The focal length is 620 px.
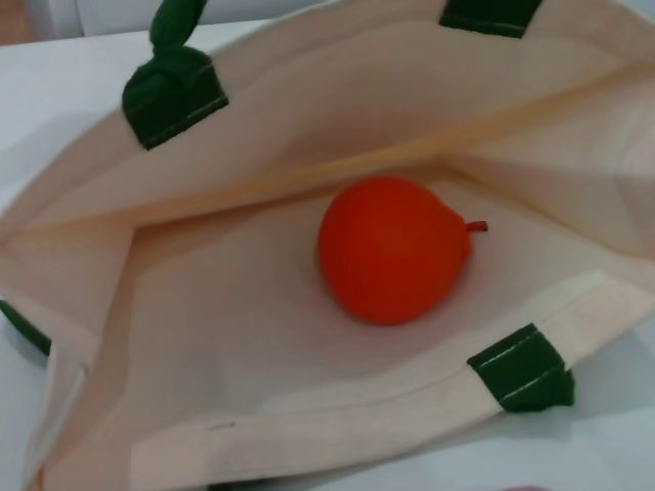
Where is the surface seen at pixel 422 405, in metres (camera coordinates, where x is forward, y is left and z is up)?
(0.327, -0.046, -0.083)

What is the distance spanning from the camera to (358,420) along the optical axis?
1.048ft

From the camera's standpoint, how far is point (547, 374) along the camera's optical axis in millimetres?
326

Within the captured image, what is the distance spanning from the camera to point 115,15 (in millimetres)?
713

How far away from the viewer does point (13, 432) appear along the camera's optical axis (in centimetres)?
31.0

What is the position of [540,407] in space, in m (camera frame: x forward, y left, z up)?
(0.328, -0.108, -0.084)

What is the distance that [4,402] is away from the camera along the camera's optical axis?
12.81 inches

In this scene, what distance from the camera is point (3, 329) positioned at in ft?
1.178

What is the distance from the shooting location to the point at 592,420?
331 millimetres

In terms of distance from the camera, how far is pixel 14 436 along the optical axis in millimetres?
308

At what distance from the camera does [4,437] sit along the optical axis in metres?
0.307
